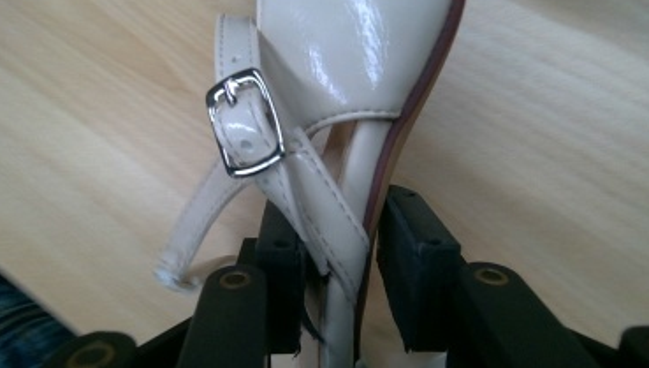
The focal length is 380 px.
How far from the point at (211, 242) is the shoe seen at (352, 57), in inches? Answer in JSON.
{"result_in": 4.5}
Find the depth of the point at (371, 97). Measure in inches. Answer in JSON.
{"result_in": 2.8}
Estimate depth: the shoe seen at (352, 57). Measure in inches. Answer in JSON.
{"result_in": 2.7}
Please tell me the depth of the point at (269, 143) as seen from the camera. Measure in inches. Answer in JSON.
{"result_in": 2.7}
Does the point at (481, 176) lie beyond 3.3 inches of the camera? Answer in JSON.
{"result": true}
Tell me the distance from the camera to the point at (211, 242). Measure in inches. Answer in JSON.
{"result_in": 6.3}
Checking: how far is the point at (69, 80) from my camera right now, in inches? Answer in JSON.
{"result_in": 6.7}
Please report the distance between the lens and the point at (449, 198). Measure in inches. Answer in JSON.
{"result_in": 5.8}
